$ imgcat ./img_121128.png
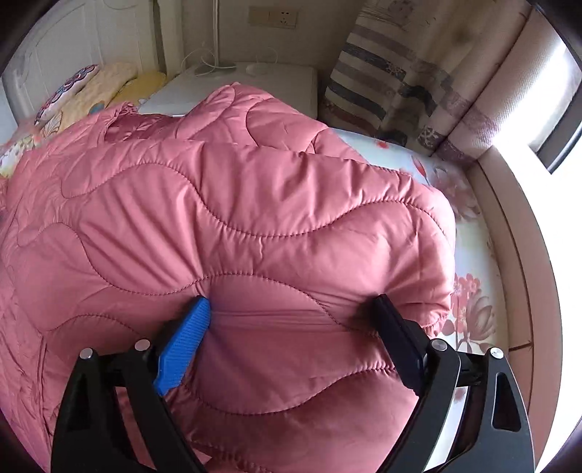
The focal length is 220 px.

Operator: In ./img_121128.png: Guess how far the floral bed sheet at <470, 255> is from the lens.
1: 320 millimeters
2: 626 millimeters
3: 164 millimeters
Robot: 3
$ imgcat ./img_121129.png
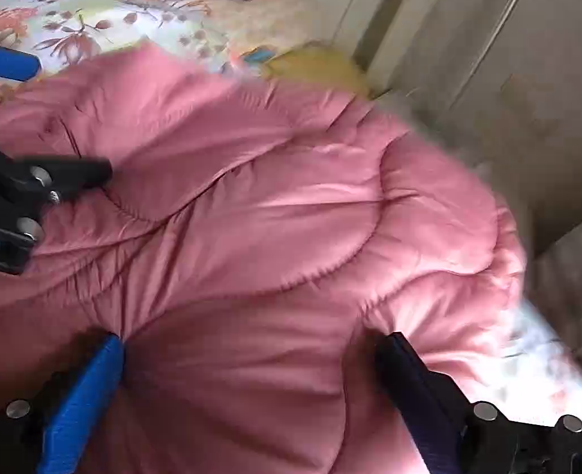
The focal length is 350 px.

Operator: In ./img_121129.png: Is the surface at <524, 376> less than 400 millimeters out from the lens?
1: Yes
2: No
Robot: 1
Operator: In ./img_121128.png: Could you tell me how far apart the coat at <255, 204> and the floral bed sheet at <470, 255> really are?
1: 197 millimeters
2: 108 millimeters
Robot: 1
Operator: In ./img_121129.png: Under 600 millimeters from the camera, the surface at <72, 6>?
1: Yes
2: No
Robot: 1
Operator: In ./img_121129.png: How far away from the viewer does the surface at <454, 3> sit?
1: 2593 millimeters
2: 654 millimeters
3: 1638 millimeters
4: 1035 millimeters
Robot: 2
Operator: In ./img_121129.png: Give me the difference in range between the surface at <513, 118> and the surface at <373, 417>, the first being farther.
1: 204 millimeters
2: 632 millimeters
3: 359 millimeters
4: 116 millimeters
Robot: 2
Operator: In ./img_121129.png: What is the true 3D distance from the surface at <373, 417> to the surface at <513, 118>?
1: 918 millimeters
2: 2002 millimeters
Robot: 1
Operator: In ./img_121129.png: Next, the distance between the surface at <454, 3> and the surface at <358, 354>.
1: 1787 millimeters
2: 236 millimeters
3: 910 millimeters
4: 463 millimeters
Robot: 3
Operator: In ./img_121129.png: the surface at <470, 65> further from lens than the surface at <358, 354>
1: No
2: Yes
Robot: 2
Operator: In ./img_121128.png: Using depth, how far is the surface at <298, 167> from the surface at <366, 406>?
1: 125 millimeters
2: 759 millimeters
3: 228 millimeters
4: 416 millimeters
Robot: 1
